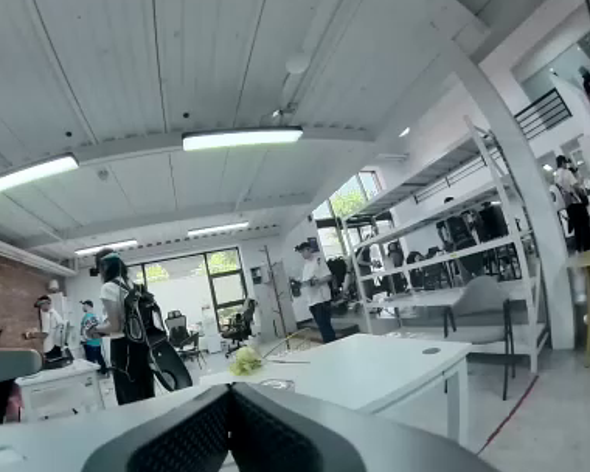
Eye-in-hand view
Would pixel (216, 106) be farther from the viewpoint than pixel (92, 78)? Format: JSON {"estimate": true}
Is it pixel (266, 162) or pixel (160, 250) that's farther from the camera? Format: JSON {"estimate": "pixel (160, 250)"}
Depth reading at pixel (70, 278) in meters? Roughly is fine. Format: JSON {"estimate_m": 3.6}
So how far away from us is pixel (215, 294) in this picture in meters? Roughly is fine. Format: JSON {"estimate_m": 4.9}
Guess how far pixel (44, 199) is from the lens. Report lengths in meters. Roughly is fine. Format: JSON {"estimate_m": 2.1}
